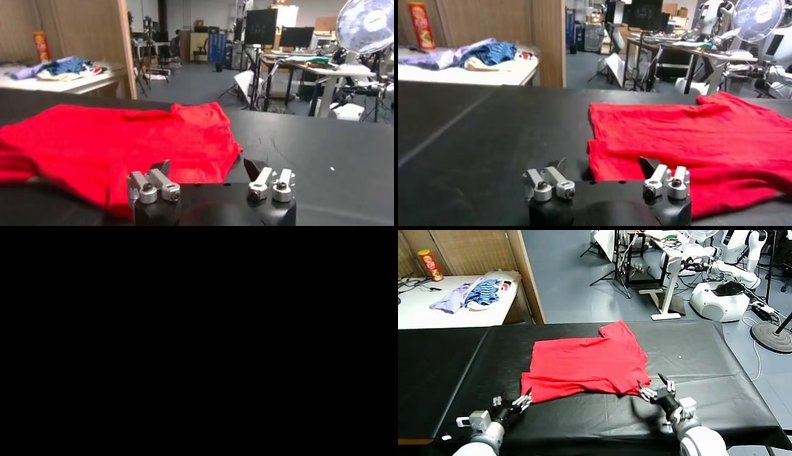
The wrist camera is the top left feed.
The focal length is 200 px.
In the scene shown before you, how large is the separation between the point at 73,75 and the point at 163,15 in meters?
6.844

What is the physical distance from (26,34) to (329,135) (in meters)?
2.278

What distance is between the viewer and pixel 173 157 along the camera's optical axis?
0.334 m

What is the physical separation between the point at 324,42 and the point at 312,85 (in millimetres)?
1890

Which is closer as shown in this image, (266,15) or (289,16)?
(266,15)

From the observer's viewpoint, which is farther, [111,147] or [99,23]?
[99,23]

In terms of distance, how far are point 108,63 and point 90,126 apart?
3.095 ft

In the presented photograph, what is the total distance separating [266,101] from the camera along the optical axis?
2.192m

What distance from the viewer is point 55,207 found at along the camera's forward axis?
25.9 centimetres

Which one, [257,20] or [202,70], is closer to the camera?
[257,20]

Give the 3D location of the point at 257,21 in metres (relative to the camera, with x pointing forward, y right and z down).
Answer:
(2.001, 0.591, -0.942)

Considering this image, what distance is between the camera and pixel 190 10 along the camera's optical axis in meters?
6.890

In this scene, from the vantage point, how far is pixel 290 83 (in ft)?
10.365

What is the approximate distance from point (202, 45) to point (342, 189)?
24.598 ft

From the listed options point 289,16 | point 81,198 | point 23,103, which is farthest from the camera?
point 289,16

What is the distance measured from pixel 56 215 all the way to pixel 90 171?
0.067m

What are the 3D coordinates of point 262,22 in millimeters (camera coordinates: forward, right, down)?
(1964, 635, -919)

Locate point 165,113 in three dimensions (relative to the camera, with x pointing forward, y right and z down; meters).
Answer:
(0.490, -0.079, -0.008)

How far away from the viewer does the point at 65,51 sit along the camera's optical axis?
1484 mm

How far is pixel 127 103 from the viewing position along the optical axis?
63.6 cm

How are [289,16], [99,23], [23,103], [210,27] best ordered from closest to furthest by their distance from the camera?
1. [23,103]
2. [99,23]
3. [289,16]
4. [210,27]

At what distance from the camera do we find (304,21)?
635.5 cm

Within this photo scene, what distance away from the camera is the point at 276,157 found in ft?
1.228
